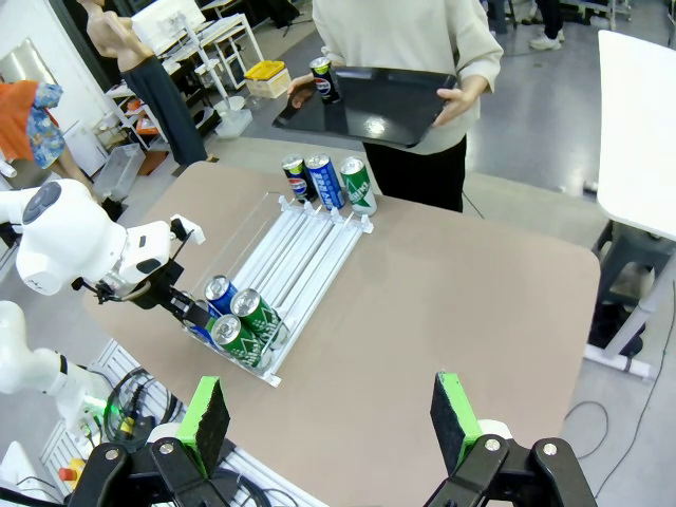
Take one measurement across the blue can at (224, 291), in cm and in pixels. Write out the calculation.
Actual size ≈ 4.8 cm
Edges: (212, 304), (232, 284)
Size in the image = √((232 − 212)² + (304 − 284)²) = 28 px
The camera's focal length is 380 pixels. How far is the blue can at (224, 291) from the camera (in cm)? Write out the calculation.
Distance = focal length × actual size ÷ size in the image = 380 × 4.8 ÷ 28 = 65.1 cm
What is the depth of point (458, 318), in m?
0.627
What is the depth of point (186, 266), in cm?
88.9
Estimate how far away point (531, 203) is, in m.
1.824
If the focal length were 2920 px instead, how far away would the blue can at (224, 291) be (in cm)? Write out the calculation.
Distance = focal length × actual size ÷ size in the image = 2920 × 4.8 ÷ 28 = 500.6 cm
